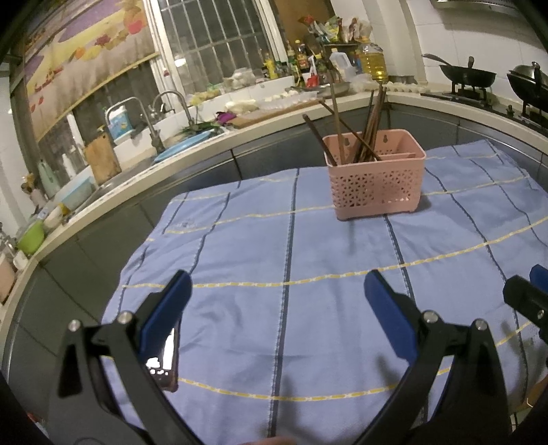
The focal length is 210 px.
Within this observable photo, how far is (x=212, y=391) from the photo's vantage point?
6.80 inches

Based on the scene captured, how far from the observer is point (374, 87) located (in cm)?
86.0

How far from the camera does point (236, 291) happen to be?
28.3 centimetres

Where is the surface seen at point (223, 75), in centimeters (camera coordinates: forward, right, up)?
(112.9, -34.8, 91.0)

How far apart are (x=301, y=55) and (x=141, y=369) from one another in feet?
4.829

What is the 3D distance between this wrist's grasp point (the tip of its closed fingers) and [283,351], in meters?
0.139

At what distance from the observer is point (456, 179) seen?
340 mm

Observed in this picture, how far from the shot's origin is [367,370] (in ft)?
0.530

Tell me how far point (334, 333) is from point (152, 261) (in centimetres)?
36.5

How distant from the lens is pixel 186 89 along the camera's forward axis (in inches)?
41.75

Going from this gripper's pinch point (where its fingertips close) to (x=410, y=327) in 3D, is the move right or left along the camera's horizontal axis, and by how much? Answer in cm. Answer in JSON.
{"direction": "right", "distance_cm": 4.9}

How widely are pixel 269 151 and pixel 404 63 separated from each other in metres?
1.107

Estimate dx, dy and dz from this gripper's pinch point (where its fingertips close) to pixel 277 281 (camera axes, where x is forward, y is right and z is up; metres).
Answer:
(0.154, 0.001, -0.056)

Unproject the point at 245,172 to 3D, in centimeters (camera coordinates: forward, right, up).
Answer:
(72.3, -11.0, 15.0)

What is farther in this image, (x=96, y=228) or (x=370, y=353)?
(x=96, y=228)

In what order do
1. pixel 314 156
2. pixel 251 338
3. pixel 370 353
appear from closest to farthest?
pixel 370 353, pixel 251 338, pixel 314 156

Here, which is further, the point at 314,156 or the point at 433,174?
the point at 314,156

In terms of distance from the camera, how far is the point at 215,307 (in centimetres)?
26.9

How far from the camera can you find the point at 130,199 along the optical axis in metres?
0.616

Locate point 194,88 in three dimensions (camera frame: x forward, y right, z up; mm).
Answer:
(1082, -520, 798)

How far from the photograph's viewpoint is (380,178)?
11.30 inches

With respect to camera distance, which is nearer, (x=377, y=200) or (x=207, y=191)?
(x=377, y=200)

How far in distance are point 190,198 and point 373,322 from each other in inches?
20.77

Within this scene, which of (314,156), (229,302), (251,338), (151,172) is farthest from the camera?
(314,156)

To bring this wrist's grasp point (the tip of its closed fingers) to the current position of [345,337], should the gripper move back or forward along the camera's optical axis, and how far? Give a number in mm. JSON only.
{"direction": "forward", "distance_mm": 68}

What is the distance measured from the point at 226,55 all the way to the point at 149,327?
5.009 ft

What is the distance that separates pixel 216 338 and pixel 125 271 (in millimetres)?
288
